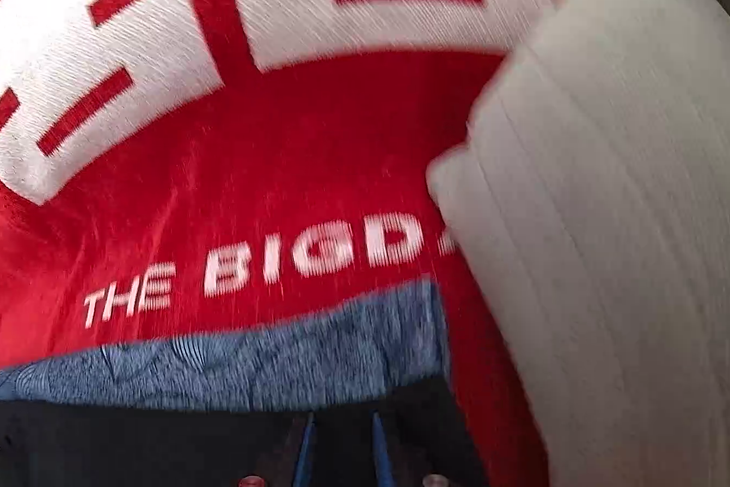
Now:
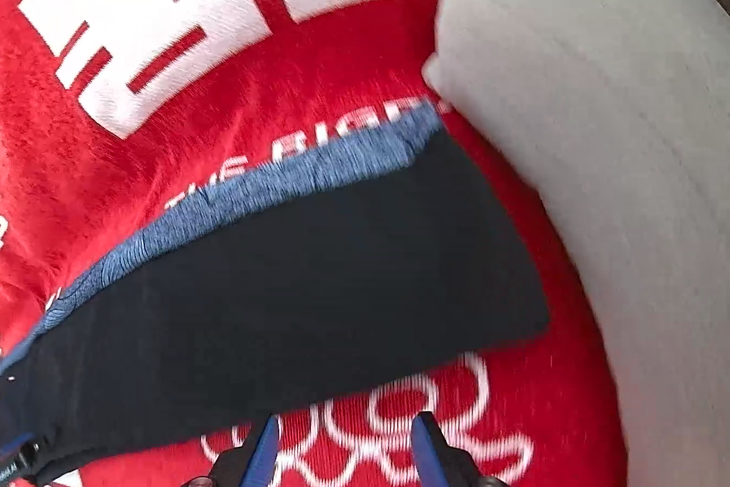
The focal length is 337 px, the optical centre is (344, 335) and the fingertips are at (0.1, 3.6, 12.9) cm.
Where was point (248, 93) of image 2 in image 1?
[187, 167]
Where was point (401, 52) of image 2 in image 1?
[406, 138]
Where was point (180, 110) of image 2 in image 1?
[103, 178]
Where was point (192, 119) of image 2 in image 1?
[118, 191]
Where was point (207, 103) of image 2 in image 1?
[136, 172]
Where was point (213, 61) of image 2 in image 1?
[141, 119]
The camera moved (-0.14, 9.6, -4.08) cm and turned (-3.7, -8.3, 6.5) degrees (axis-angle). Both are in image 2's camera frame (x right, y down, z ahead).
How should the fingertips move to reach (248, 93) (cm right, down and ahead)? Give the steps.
Match in image 1: (187, 167)
Lens distortion: too large to triangulate
Depth ≈ 20.7 cm
Right of the camera ≈ -7.6 cm
Down from the camera ≈ -19.1 cm
Offset = (right, down, depth) - fingertips = (-7.6, -19.1, 20.7) - (0.1, 3.6, 12.9) = (-7.7, -22.7, 7.8) cm
If I closed now, would that point be between the fingertips? no
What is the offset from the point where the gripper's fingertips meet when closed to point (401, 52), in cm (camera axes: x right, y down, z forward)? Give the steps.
Match in image 1: (406, 138)
Lens distortion: too large to triangulate
Depth ≈ 18.1 cm
Right of the camera ≈ 4.2 cm
Down from the camera ≈ -21.1 cm
Offset = (right, down, depth) - fingertips = (4.2, -21.1, 18.1) - (0.1, 3.6, 12.9) = (4.1, -24.7, 5.2) cm
If I closed now, would that point be between the fingertips? no
